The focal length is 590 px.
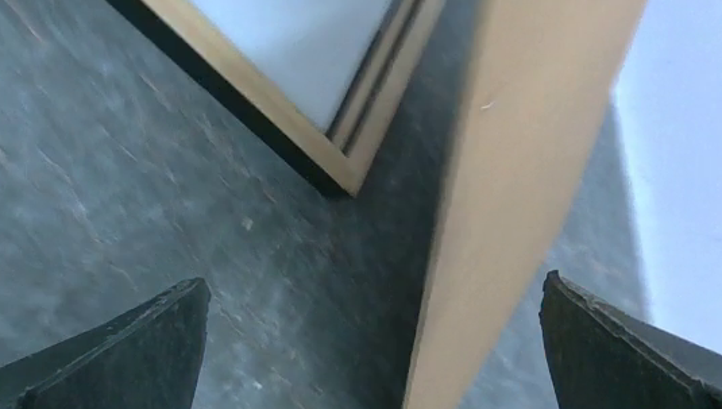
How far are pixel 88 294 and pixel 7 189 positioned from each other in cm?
4.9

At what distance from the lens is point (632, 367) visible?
0.093 meters

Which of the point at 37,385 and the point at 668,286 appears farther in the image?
the point at 668,286

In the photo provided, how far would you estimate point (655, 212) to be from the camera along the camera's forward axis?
67.8 cm

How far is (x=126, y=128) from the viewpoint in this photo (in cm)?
24.5

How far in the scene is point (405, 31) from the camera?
352 mm

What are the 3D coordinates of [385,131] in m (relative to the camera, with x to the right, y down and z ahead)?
(0.015, -0.044, 0.357)

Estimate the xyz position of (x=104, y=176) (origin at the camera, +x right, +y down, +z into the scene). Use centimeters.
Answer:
(-10.3, -1.1, 23.8)

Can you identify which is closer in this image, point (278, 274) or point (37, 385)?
point (37, 385)

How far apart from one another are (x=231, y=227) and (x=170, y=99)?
64mm

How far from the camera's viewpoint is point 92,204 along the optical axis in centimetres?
23.5

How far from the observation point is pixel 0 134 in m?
0.213

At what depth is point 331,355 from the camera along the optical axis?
0.320 metres

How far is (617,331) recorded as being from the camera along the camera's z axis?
10.1 cm

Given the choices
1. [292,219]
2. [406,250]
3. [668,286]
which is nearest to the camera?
[292,219]

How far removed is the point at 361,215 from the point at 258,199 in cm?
7.2

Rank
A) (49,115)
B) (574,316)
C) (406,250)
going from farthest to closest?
(406,250), (49,115), (574,316)

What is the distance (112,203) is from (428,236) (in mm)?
204

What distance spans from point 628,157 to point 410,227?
384 mm

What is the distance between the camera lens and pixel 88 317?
0.760 ft

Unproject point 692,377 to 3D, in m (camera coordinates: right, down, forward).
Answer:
(0.048, 0.025, 0.081)

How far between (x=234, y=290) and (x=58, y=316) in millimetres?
77

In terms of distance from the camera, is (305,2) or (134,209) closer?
(134,209)
